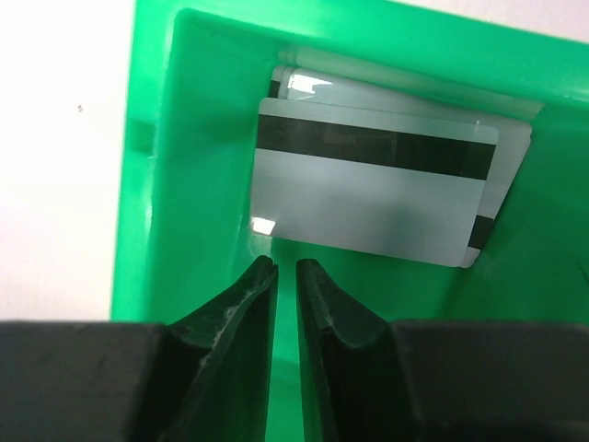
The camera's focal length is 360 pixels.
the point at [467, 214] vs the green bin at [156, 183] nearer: the green bin at [156, 183]
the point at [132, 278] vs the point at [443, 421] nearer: the point at [443, 421]
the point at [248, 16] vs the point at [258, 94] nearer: the point at [248, 16]
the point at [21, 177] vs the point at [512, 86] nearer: the point at [512, 86]
